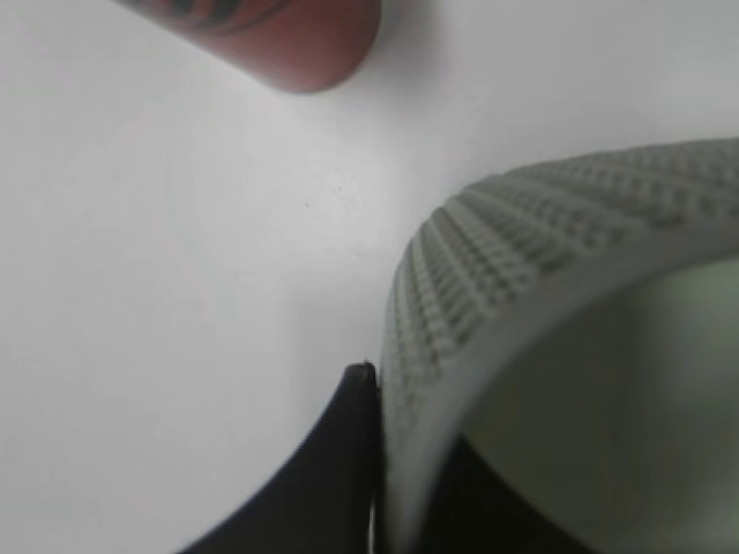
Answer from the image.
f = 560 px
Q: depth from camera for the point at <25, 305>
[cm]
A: 21.9 centimeters
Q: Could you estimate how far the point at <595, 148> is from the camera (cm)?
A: 18.5 centimeters
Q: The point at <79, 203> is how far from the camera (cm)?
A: 21.1 centimeters
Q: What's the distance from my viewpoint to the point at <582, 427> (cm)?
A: 16.6 centimeters
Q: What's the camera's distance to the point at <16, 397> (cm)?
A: 22.5 centimeters
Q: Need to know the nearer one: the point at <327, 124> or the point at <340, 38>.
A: the point at <340, 38>
